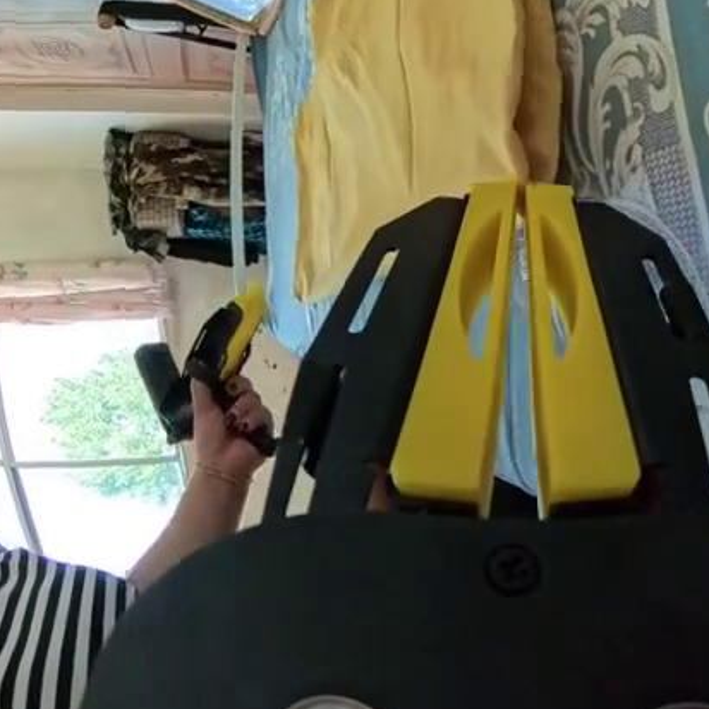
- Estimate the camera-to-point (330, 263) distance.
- 743 millimetres or so.
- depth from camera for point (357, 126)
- I'd say 508 millimetres.
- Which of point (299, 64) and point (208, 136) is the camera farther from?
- Point (208, 136), by depth.
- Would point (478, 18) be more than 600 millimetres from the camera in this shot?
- no
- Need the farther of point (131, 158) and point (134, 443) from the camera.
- Point (134, 443) is the more distant one.
